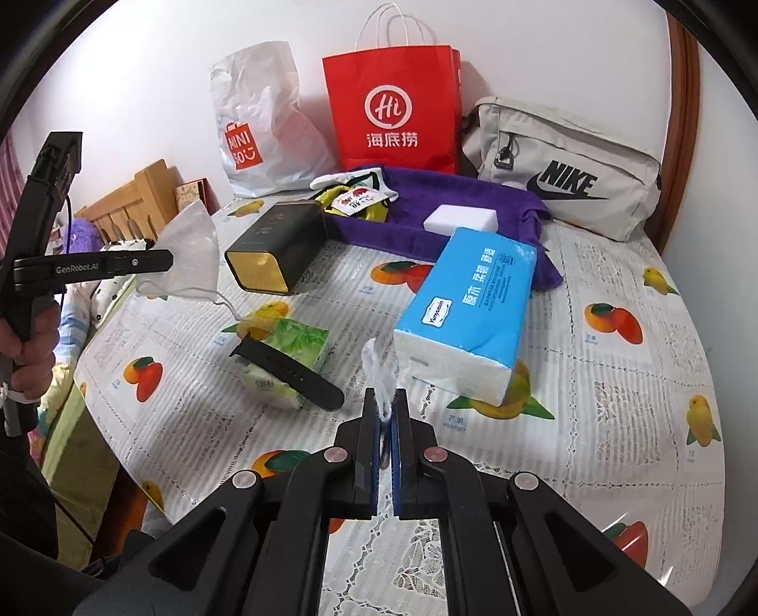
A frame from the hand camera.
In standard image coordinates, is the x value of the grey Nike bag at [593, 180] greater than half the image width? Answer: yes
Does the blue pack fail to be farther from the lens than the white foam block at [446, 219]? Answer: yes
